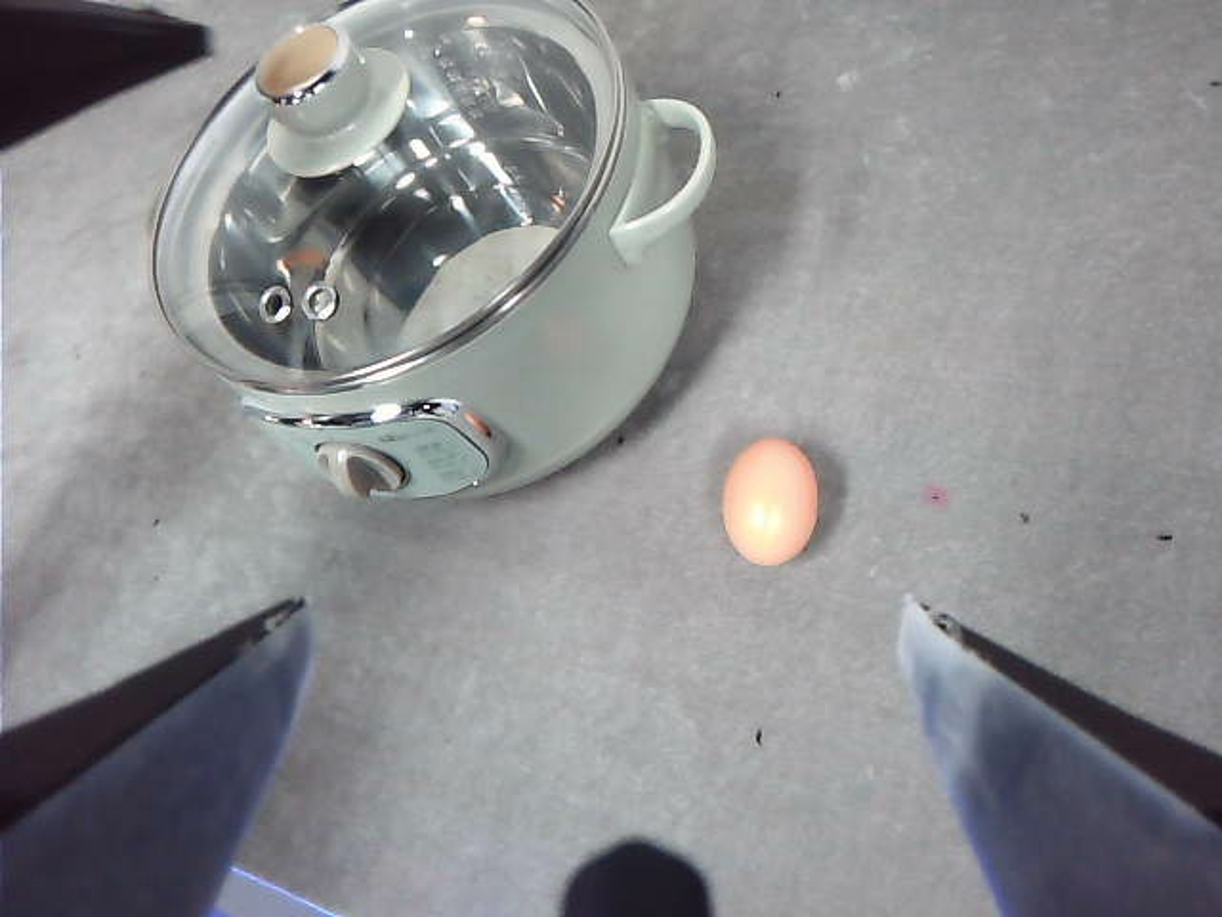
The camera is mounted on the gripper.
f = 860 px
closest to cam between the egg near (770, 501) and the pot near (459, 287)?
egg

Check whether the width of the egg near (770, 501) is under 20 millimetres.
No

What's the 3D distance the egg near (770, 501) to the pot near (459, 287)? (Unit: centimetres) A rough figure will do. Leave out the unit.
23

